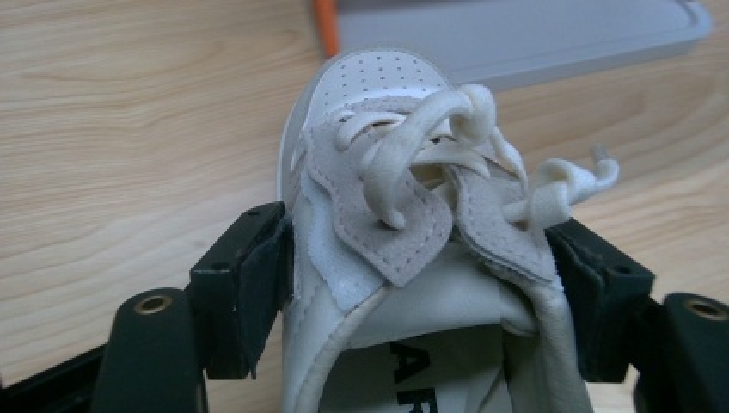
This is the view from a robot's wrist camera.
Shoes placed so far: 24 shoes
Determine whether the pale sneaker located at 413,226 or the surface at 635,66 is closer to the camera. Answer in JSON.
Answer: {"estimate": "pale sneaker located at 413,226"}
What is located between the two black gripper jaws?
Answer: A white shoe
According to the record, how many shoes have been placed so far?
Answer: 24 shoes
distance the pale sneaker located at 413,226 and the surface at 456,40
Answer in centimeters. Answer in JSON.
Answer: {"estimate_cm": 17.9}
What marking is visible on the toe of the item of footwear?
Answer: Small perforated dots
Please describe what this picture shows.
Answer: A white lace-up shoe sits between two black gripper jaws above a light wood-grain surface, with a grey object and part of an orange item in the background.
